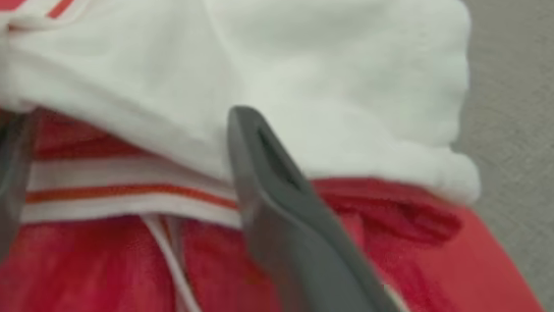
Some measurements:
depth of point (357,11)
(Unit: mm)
152
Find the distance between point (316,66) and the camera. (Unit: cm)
14.3
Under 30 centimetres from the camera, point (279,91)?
Yes.
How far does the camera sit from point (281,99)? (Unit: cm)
13.2
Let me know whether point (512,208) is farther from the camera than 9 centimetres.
Yes.
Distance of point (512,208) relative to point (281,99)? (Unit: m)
0.119
